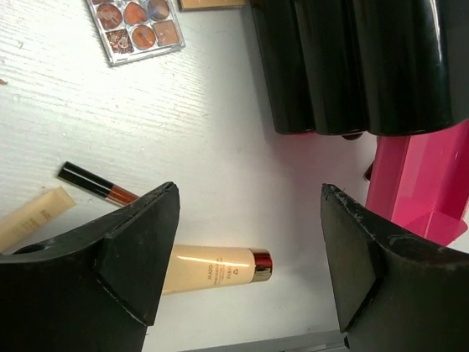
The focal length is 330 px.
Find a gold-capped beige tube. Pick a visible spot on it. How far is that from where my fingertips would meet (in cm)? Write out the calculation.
Where the fingertips would meet: pixel (248, 190), depth: about 14.9 cm
Gold-capped beige tube: pixel (38, 212), depth: about 23.2 cm
Forward = object depth - fingertip depth = 23.2 - 14.9 = 8.3 cm
Right of the fingertips: about -15.3 cm
Down from the fingertips: about 2.5 cm
Total distance = sqrt(forward^2 + right^2 + down^2) = sqrt(8.3^2 + (-15.3)^2 + 2.5^2) = 17.6 cm
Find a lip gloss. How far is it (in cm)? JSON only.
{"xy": [71, 173], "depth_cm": 25.0}
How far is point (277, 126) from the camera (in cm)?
33.7
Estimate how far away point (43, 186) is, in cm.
24.4
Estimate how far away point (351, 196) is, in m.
0.440
